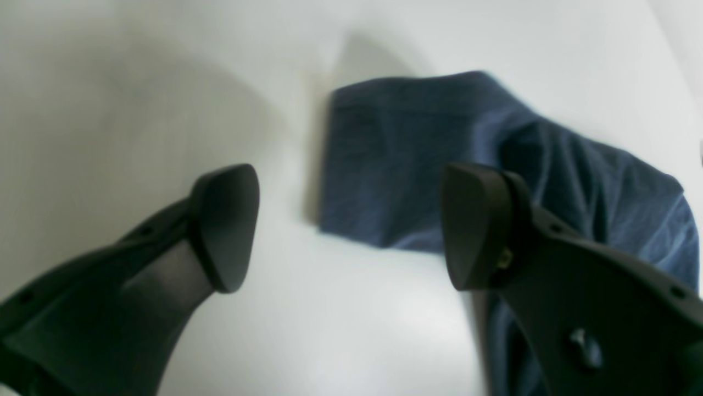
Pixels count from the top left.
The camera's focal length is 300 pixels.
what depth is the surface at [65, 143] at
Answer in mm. 101mm or so.
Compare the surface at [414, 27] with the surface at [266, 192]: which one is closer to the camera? Looks like the surface at [266, 192].
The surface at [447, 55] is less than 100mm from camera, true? no
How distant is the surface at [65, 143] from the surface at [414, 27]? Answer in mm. They're about 179mm apart.
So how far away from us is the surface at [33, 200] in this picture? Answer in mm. 96mm, roughly.
